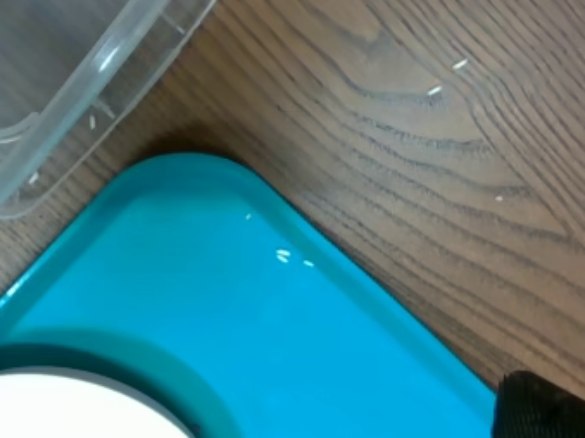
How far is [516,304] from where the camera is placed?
28.7 cm

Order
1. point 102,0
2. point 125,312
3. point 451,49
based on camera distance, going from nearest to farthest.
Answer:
point 102,0, point 451,49, point 125,312

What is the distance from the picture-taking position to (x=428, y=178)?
26.3cm

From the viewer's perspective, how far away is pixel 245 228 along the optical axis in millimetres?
259

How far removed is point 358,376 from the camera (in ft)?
0.946

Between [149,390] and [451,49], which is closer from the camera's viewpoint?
[451,49]

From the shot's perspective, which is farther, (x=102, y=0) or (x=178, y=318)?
(x=178, y=318)

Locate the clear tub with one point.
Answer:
(109, 56)

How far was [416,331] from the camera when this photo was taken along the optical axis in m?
0.280

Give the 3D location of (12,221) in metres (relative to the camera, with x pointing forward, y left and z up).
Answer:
(0.250, 0.131, -0.001)

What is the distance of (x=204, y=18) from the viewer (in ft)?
0.763

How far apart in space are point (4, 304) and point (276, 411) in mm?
145

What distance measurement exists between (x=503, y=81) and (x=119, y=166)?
0.570ft

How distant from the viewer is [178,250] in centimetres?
26.0

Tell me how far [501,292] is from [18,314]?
0.234 m

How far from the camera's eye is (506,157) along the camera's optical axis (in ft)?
0.865

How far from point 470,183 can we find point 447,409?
0.118 m

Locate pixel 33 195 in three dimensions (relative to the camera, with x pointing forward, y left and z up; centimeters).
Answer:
(24.7, 11.9, 1.1)
